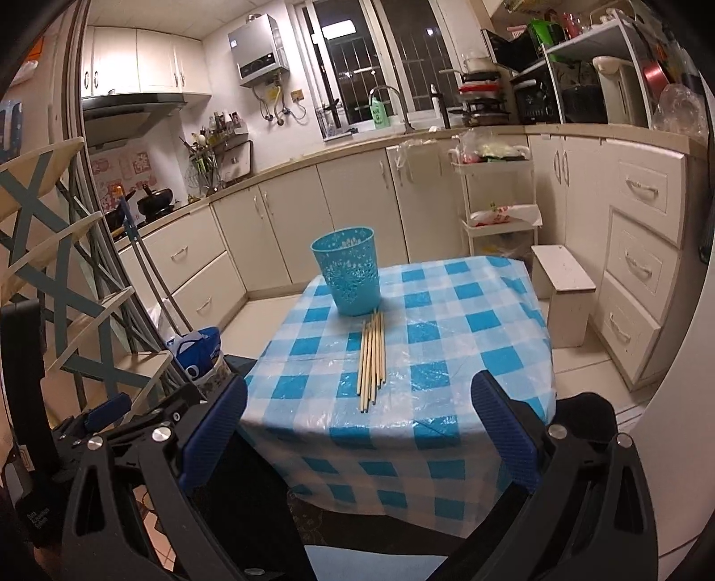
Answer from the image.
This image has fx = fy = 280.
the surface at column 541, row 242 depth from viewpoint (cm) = 123.4
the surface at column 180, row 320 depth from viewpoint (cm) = 106.7
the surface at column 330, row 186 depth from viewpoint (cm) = 144.9
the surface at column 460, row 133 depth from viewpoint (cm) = 102.5
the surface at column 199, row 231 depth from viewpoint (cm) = 150.2
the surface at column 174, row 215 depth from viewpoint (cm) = 129.4
